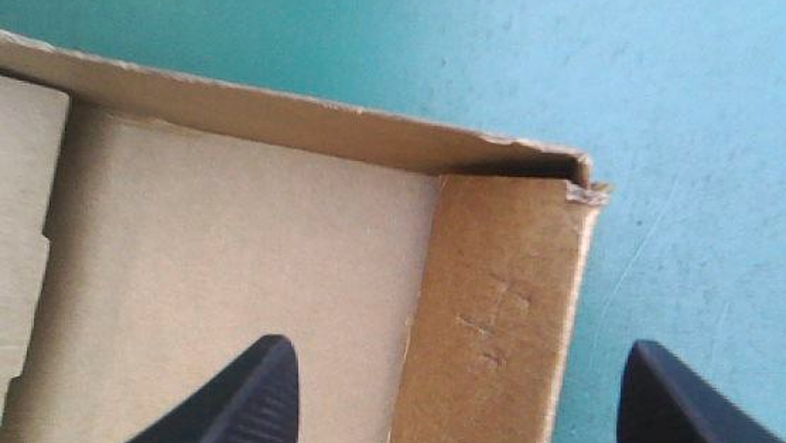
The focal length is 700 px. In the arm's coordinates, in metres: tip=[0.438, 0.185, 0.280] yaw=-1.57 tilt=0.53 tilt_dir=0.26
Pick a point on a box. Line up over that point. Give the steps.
Box: pixel (224, 214)
Spot straight below the gripper: (513, 339)
Error right in the image ≈ -0.129 m
Error up in the image ≈ 0.052 m
Image right, in the arm's axes = (cos(yaw), sin(yaw)) = (cos(-1.57), sin(-1.57)) = (0.001, -1.000)
Image up, in the arm's axes = (-sin(yaw), cos(yaw)) = (1.000, 0.001)
Move = error right × image right + error up × image up = -0.129 × (0.001, -1.000) + 0.052 × (1.000, 0.001) = (0.052, 0.129) m
New position = tip + move = (0.438, 0.185) + (0.052, 0.129) = (0.490, 0.314) m
Distance to move = √(0.052² + 0.129²) = 0.139 m
Lined up already (within 0.02 m)? 0.139 ≥ 0.02, so no
